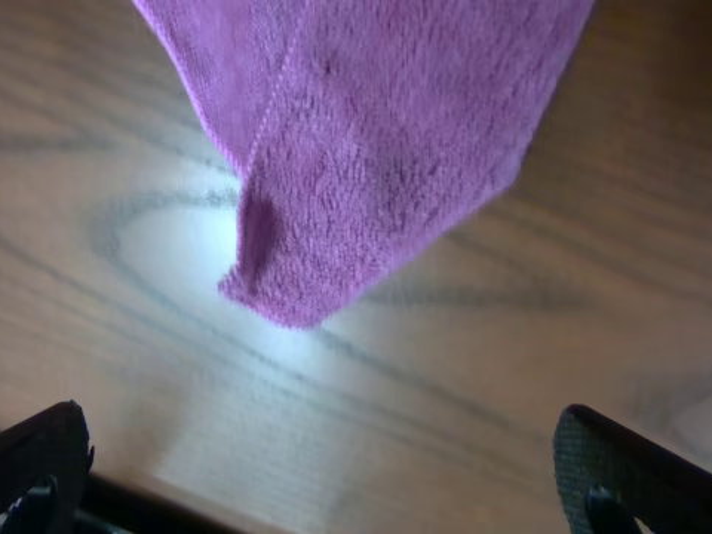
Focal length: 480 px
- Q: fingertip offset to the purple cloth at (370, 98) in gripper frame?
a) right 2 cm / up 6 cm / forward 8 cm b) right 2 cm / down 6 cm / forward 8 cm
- a) right 2 cm / up 6 cm / forward 8 cm
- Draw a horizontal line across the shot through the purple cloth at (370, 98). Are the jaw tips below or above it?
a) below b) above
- a) below
